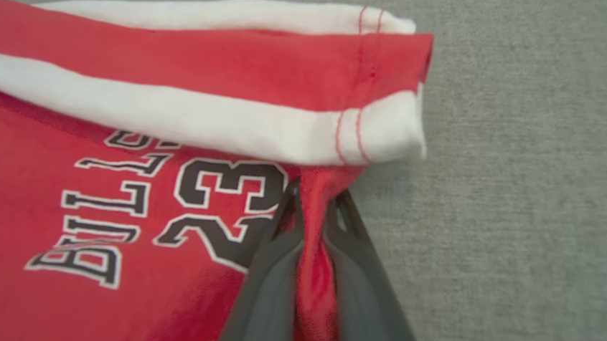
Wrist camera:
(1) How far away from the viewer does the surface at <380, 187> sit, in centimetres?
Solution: 10.6
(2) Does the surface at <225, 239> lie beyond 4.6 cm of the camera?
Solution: Yep
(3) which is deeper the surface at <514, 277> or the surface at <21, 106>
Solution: surface at <21, 106>
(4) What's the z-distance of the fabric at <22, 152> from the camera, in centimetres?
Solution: 11.3
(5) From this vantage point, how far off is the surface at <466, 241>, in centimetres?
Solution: 9.8
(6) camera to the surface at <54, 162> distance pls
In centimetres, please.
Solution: 11.1
